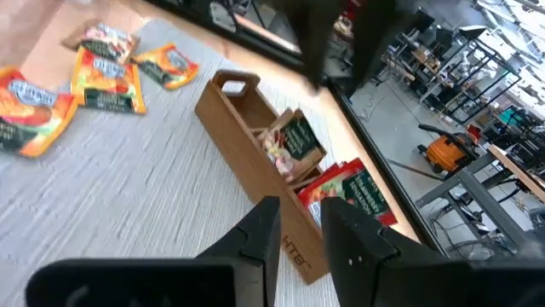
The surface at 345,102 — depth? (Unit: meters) 0.656 m.
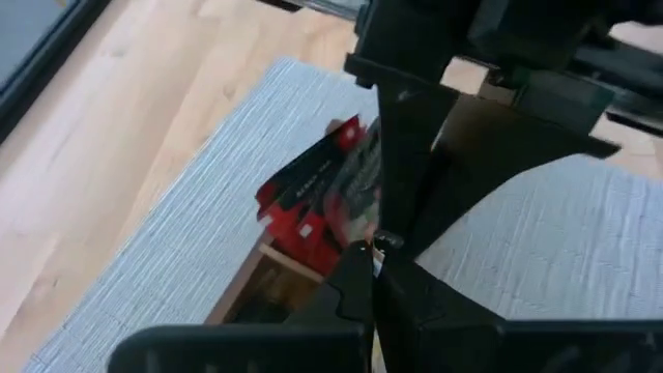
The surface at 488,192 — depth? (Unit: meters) 0.102 m.
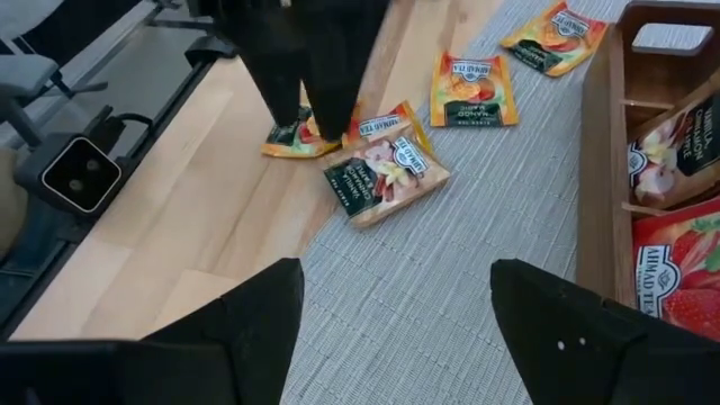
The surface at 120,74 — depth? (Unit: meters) 1.792 m.
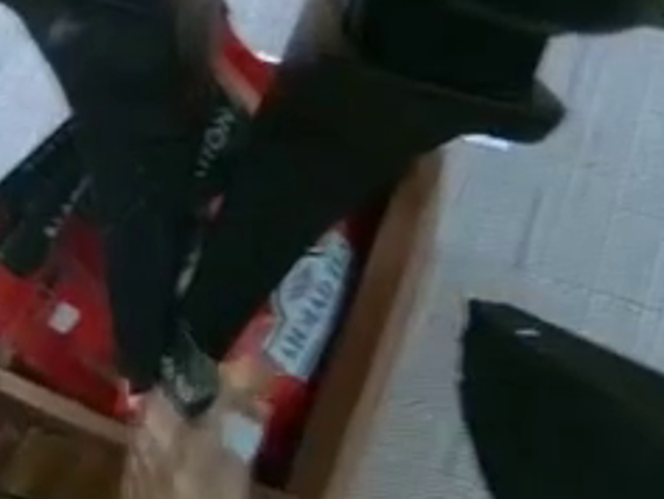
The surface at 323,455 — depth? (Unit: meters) 0.179 m.
